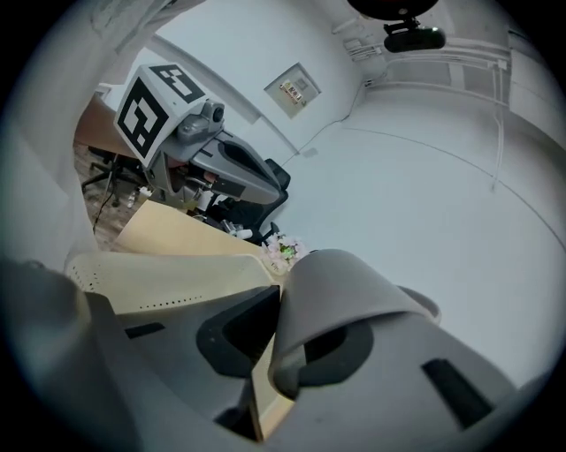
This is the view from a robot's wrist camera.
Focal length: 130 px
point (x=292, y=245) depth - 0.5 m
point (x=337, y=131) vs point (x=196, y=178) depth delta - 1.3 m
range to point (x=299, y=116) - 1.3 m
measured distance point (x=337, y=131) to point (x=319, y=184) - 0.8 m
point (x=299, y=116) to point (x=292, y=245) straight line - 1.5 m
